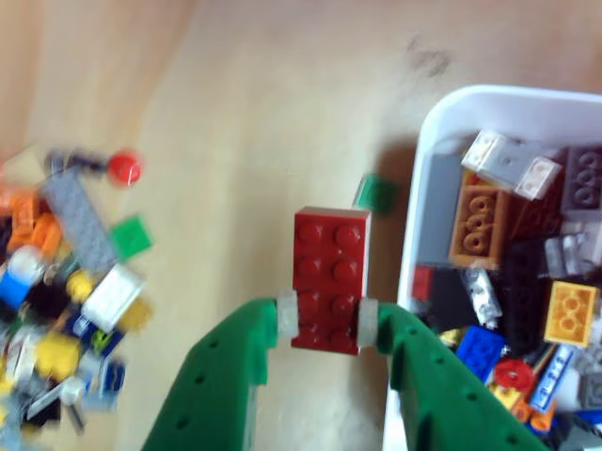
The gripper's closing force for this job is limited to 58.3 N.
Q1. Estimate the real-world distance between the spot at column 166, row 240 and the bare plywood table seen at column 254, row 113.
A1. I'd say 0.095 m.

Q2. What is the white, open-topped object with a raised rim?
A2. It is a plastic bin holding assorted toy building pieces.

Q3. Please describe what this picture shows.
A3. A two-fingered gripper is positioned at a red toy brick above a light wooden surface, with a loose pile of colourful toy pieces on the left and a white bin of similar pieces on the right.

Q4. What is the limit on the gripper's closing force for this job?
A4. The closing force is limited to 58.3 N.

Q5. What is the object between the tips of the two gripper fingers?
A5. It is a red toy building brick with studs on top.

